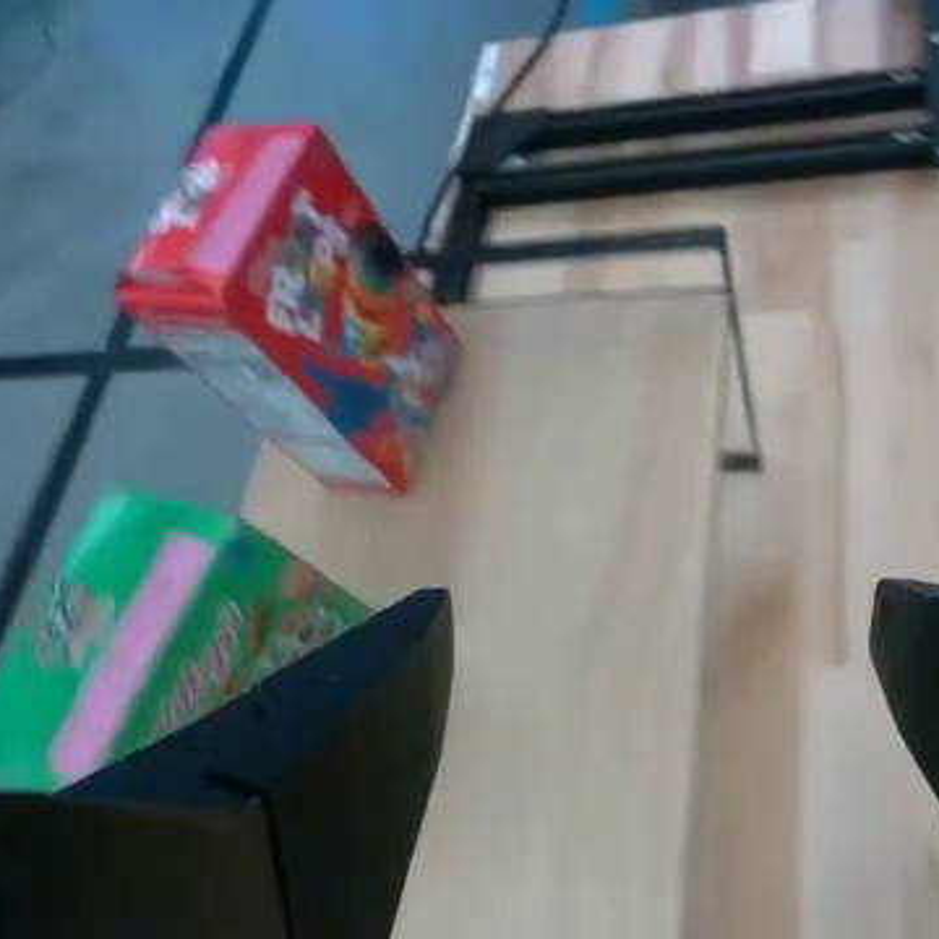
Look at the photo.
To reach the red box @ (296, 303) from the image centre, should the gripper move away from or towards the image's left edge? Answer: towards
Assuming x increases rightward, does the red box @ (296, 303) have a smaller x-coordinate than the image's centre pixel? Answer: yes
